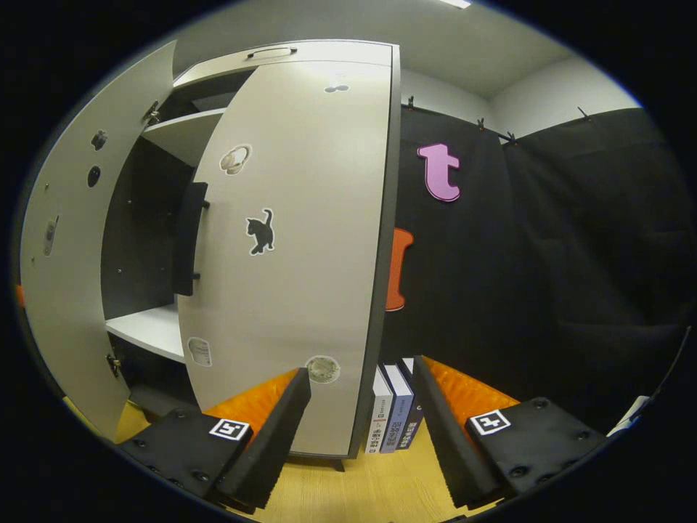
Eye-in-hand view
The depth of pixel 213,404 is 0.253m.
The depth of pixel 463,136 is 0.836m.
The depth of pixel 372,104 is 0.270m.
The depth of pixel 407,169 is 0.800m.
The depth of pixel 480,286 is 0.785m.
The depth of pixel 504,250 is 0.797m.
